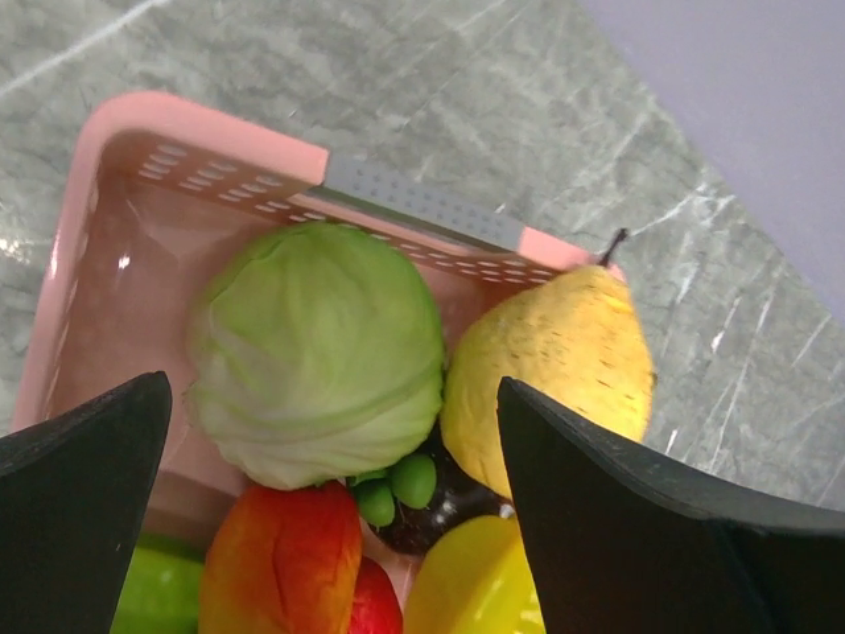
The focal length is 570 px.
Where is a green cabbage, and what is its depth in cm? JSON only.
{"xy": [316, 324], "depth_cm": 17.6}
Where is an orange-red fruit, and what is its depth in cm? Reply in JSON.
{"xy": [284, 551], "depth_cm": 17.8}
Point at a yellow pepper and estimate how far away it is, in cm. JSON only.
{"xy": [470, 597], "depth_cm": 20.1}
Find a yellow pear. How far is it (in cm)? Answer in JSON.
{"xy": [556, 337], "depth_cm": 18.7}
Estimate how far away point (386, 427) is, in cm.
19.0
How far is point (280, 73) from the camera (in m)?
0.241
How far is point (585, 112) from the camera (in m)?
0.320
